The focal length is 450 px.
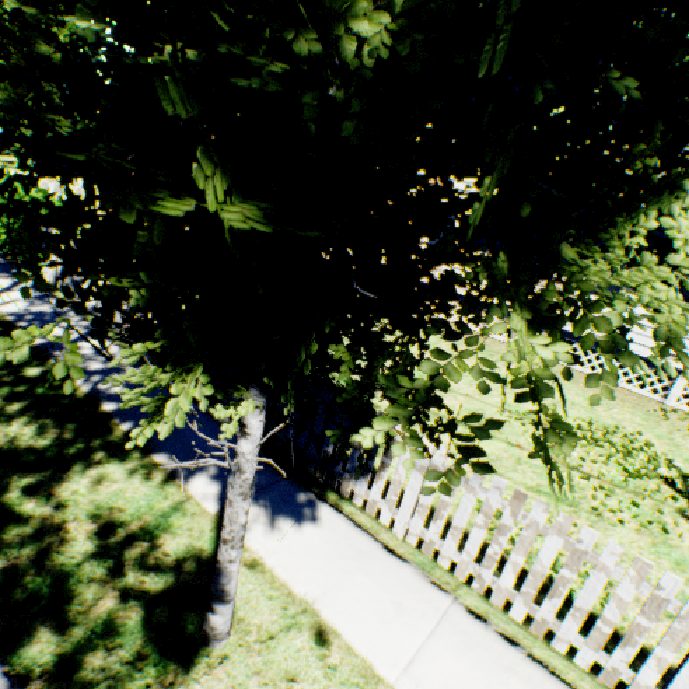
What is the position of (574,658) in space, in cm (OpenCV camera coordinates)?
(201, 277, 399)

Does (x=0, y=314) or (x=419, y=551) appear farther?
(x=0, y=314)

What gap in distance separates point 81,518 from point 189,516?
98cm

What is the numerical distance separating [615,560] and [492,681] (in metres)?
1.39

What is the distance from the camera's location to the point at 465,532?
537 centimetres

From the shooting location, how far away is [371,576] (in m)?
4.28

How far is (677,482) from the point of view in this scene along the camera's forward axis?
7.97 meters

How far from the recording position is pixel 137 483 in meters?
4.65

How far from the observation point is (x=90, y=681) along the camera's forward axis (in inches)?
112

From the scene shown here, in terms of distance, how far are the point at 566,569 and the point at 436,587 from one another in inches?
46.7

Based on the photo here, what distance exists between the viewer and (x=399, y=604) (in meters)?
4.06

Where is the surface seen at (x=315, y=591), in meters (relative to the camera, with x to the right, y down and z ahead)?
(-0.27, 2.22, 3.96)

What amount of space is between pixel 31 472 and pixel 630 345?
13.4 meters

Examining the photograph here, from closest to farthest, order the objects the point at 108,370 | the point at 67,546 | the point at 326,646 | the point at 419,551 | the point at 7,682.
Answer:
the point at 7,682 < the point at 326,646 < the point at 67,546 < the point at 419,551 < the point at 108,370

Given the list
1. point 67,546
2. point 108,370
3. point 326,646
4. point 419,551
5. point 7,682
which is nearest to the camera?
point 7,682

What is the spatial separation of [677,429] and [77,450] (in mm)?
11803

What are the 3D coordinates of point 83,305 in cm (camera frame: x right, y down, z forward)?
(-133, -19, 221)

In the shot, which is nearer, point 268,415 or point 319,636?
point 268,415

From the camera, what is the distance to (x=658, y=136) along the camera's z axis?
1.78 meters

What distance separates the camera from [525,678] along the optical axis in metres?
3.69

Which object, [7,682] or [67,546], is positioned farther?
[67,546]

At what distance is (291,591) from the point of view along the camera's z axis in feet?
12.8

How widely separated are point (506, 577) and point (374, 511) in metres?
1.48
